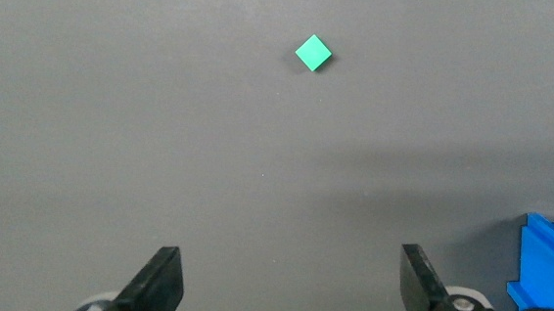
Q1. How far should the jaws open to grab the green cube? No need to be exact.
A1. Around 4 cm

